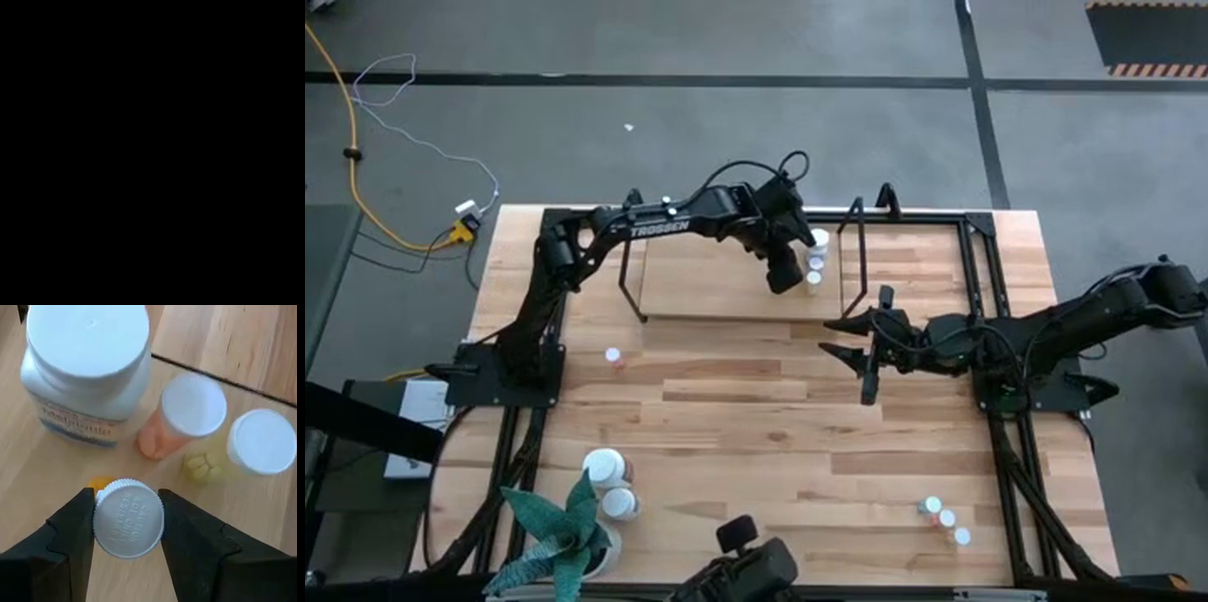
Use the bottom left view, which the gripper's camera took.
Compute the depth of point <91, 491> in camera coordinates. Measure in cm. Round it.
About 10 centimetres.
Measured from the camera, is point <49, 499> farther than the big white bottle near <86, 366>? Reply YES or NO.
YES.
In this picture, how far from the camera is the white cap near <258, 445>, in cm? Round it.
About 12 centimetres.
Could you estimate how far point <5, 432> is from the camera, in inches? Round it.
About 6 inches.
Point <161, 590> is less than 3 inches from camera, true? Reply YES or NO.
NO.
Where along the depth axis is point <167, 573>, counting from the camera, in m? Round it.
About 0.15 metres.
